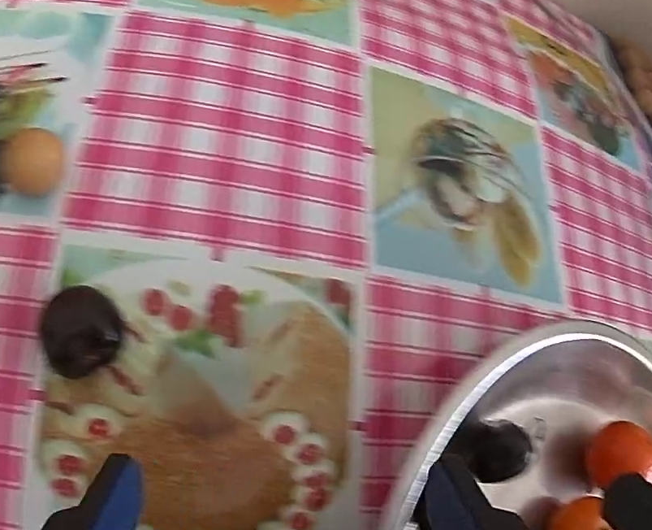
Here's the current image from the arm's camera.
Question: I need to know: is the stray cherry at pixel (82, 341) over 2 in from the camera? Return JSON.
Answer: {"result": true}

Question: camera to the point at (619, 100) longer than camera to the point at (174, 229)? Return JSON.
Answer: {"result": true}

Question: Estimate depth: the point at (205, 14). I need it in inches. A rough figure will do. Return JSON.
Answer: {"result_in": 9}

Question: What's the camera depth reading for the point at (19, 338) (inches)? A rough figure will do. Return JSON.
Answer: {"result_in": 6}

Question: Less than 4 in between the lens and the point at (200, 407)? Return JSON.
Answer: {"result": false}

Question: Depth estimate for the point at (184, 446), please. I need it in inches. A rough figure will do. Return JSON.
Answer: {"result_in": 6}

